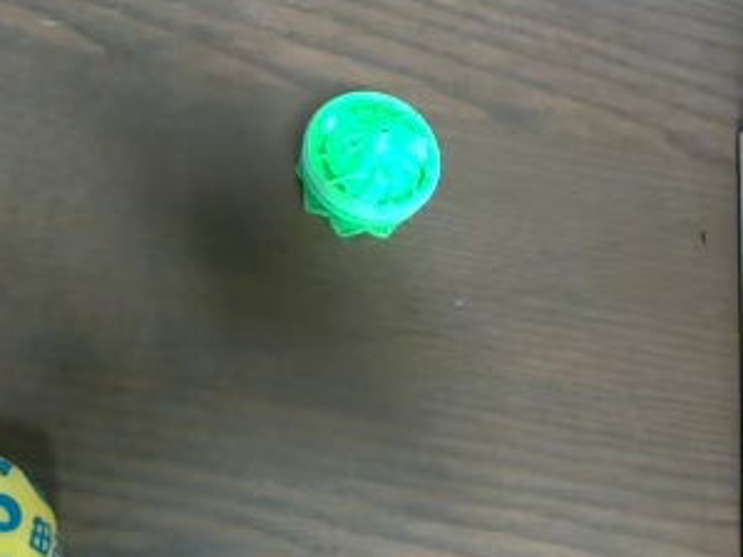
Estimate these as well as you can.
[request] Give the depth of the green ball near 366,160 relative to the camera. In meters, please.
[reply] 0.29 meters
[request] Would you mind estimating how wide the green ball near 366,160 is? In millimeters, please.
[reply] 53 millimeters
